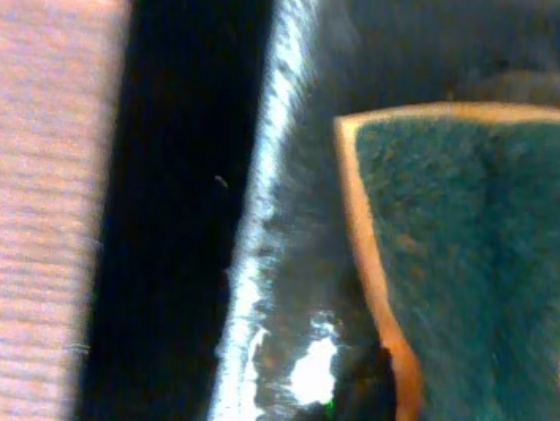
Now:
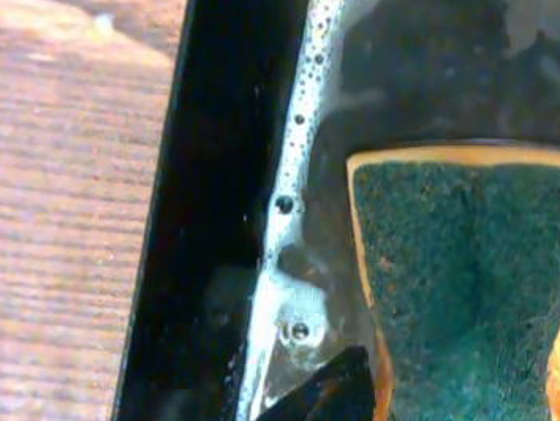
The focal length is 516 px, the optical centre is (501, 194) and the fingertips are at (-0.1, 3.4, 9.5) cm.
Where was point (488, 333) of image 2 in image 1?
[507, 315]
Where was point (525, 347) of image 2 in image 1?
[543, 331]
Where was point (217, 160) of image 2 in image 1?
[183, 111]
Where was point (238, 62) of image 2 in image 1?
[208, 4]
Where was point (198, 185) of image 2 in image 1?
[160, 140]
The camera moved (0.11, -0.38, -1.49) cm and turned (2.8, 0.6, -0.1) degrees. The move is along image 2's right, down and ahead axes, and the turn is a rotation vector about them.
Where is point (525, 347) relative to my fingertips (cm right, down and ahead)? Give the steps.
Same point in image 1: (543, 331)
Lens distortion: small, but the point shifts too little to triangulate reliably
Estimated depth ≈ 10.3 cm
Right of the camera = (x − centre x) × depth / focal length = (525 − 501) × 10.3 / 516 = 0.5 cm
Down from the camera = (y − centre y) × depth / focal length = (347 − 194) × 10.3 / 516 = 3.1 cm
From the fingertips = (right, down, depth) − fingertips = (0.5, 3.1, 10.3) − (-0.1, 3.4, 9.5) = (0.6, -0.3, 0.8) cm
If I closed now, would that point be between the fingertips? maybe
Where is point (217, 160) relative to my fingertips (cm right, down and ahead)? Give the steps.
Same point in image 1: (183, 111)
Lens distortion: small
Without the rotation = (183, 111) rotated by (-2.8, -0.6, 0.1) degrees = (178, 136)
Parallax in x = 178 − 217 = -39 px
Pixels from centre = 178 − 501 = -323 px
Depth = (focal length × move right − pixels from centre × move ahead) / parallax = (516 × 0.11 − (-323) × (-1.49)) / (-39) = (56.76 − 481.27) / (-39) = -424.51 / (-39) = 10.9 cm
Right of the camera = (x − centre x) × depth / focal length = (217 − 501) × 10.9 / 516 = -6.0 cm
Down from the camera = (y − centre y) × depth / focal length = (160 − 194) × 10.9 / 516 = -0.7 cm
From the fingertips = (right, down, depth) − fingertips = (-6.0, -0.7, 10.9) − (-0.1, 3.4, 9.5) = (-5.9, -4.1, 1.4) cm
If I closed now, would that point be between the fingertips? no
